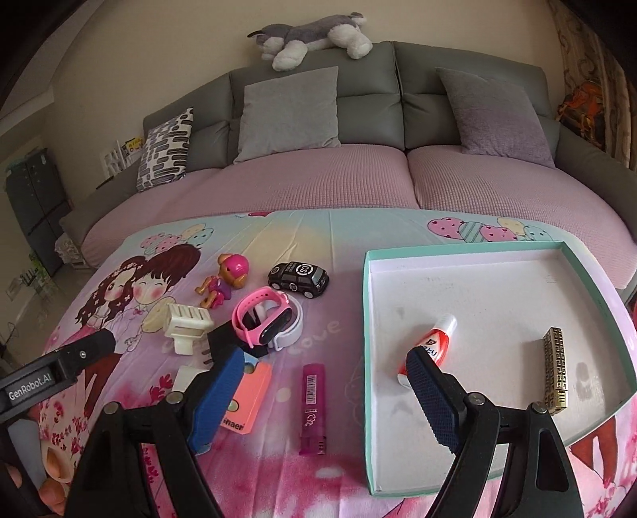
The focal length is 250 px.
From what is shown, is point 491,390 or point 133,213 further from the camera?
point 133,213

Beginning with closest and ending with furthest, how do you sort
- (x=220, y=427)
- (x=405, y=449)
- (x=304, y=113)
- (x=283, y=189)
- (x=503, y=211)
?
(x=405, y=449), (x=220, y=427), (x=503, y=211), (x=283, y=189), (x=304, y=113)

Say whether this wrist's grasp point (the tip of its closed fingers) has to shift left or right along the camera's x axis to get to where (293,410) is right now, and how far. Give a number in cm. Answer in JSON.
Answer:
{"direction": "left", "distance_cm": 2.5}

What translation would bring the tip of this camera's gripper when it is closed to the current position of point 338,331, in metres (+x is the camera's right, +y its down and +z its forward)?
(0.013, 0.011, 0.101)

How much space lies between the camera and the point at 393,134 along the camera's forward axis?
783 millimetres

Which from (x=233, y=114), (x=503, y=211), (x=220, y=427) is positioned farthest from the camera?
(x=233, y=114)

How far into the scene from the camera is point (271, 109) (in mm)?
722

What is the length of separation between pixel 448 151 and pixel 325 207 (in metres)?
0.510

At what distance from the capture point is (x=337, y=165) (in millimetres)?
587

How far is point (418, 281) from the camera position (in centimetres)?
25.2

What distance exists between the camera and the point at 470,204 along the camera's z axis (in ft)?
1.320

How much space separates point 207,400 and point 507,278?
0.301 m

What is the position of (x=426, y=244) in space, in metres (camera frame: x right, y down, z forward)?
(0.136, -0.049, 0.300)

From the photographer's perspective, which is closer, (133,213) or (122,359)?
(122,359)

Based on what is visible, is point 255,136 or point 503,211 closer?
point 503,211

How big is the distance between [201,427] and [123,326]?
13.58 inches

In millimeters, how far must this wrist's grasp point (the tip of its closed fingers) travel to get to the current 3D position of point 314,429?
79

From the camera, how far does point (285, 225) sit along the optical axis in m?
0.385

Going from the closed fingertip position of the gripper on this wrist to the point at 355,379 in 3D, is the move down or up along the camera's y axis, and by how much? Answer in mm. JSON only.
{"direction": "down", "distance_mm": 45}

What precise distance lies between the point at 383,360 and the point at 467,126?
31.10 inches

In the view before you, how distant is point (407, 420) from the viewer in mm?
156

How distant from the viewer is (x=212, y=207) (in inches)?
21.39

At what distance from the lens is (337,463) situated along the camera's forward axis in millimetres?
142

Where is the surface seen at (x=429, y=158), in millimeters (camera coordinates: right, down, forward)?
(321, -372, 623)

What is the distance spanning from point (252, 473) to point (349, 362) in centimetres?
12.7

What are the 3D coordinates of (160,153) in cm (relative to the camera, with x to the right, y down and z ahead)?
(-77.2, -60.9, 85.8)

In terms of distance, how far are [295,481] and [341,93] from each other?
1.098 meters
